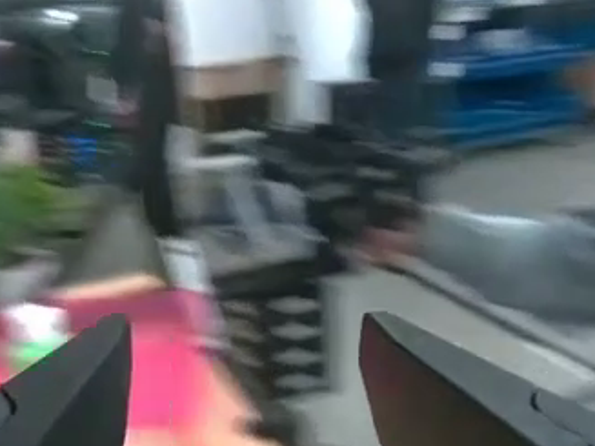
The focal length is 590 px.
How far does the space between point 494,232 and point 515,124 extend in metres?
4.646

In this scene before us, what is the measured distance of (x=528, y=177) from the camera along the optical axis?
454.4cm

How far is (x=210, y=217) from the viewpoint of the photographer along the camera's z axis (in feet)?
8.449

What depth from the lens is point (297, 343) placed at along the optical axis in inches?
34.85

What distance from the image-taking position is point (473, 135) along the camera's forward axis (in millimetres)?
5123

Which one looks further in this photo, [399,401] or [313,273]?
[313,273]

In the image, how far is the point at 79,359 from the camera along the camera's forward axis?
79 mm

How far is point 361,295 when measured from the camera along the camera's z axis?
2.967 meters

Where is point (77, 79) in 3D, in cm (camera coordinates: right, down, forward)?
(-99.7, -65.4, 256.6)

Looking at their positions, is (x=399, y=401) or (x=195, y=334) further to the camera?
(x=195, y=334)

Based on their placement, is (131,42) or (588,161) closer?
(131,42)

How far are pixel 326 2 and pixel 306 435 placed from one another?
409.1 centimetres

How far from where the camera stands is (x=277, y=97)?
4356 mm

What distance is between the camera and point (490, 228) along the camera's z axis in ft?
2.929

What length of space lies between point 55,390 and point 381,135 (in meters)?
0.701

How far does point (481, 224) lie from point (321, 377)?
32.3 cm

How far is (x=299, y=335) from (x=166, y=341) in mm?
233

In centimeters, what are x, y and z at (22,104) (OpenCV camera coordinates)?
(-123.6, -53.7, 251.0)

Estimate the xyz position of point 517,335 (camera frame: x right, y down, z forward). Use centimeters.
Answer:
(86.9, 45.6, 252.3)

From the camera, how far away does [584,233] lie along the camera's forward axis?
85.8cm

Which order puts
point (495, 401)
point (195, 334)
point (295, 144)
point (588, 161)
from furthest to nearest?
point (588, 161), point (295, 144), point (195, 334), point (495, 401)

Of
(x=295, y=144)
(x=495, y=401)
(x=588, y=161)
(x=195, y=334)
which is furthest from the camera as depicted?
(x=588, y=161)

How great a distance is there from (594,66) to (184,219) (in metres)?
5.345
